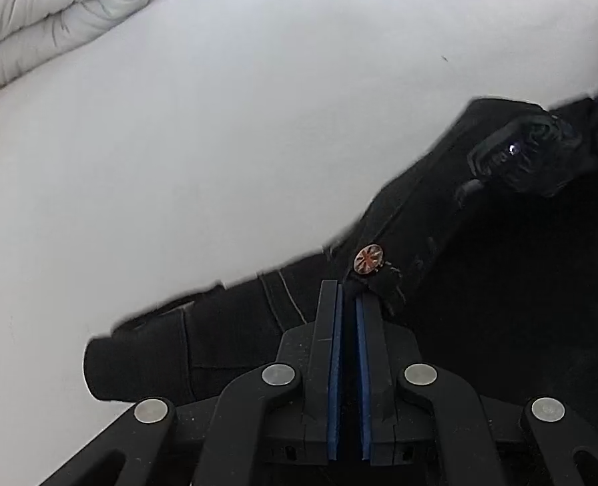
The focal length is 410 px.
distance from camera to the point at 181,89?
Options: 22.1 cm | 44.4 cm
44.4 cm
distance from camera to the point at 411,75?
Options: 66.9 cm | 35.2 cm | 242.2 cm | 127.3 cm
35.2 cm
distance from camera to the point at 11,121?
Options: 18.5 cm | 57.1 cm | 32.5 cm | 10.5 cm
57.1 cm
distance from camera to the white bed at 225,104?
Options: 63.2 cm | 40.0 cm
40.0 cm
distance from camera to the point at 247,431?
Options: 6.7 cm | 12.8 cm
6.7 cm
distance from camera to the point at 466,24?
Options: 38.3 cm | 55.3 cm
38.3 cm
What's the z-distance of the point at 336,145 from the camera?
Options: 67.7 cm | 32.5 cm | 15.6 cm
32.5 cm
